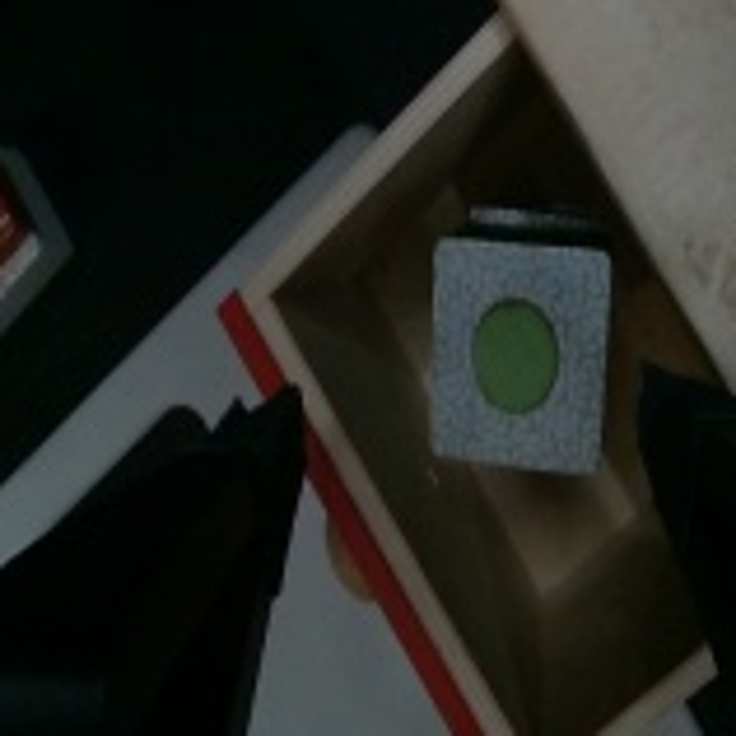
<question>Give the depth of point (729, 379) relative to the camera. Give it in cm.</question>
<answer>roughly 13.3 cm</answer>
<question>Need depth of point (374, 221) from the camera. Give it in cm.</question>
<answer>roughly 19.2 cm</answer>
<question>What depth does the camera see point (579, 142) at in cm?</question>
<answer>roughly 13.9 cm</answer>
